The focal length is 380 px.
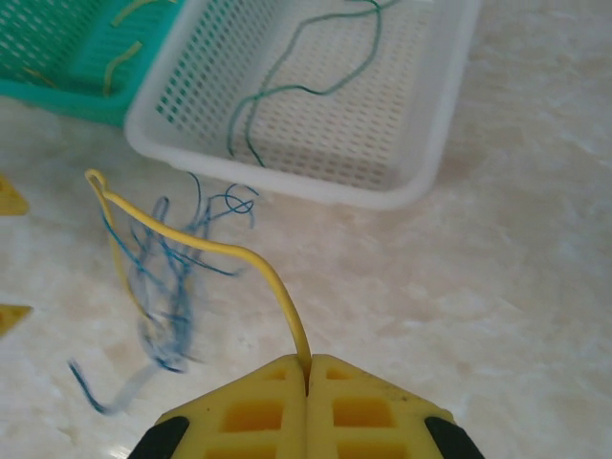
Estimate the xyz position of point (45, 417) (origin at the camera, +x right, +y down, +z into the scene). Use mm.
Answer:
(-249, 176, 356)

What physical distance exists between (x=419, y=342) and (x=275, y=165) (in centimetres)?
22.4

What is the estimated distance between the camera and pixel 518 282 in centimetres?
32.5

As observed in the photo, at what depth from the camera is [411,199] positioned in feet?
0.842

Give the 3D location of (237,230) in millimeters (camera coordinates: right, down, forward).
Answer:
(-71, -3, 388)

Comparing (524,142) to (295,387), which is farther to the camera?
(524,142)

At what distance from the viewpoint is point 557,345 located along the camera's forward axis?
30.4 centimetres

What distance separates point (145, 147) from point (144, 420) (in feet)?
0.798

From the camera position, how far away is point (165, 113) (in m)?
0.349

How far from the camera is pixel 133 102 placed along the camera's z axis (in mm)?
331

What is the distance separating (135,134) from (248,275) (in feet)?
0.532

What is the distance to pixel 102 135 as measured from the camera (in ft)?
1.525

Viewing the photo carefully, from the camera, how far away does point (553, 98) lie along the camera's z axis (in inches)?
14.90

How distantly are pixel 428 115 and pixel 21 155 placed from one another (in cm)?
49.7

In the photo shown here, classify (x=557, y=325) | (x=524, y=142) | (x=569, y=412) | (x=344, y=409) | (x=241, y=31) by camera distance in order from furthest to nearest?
1. (x=241, y=31)
2. (x=524, y=142)
3. (x=557, y=325)
4. (x=569, y=412)
5. (x=344, y=409)

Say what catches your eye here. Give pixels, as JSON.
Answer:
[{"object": "yellow cable", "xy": [191, 239]}, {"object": "green cable", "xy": [316, 91]}]

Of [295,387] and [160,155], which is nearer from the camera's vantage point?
[295,387]

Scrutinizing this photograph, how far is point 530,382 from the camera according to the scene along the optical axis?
0.298 meters
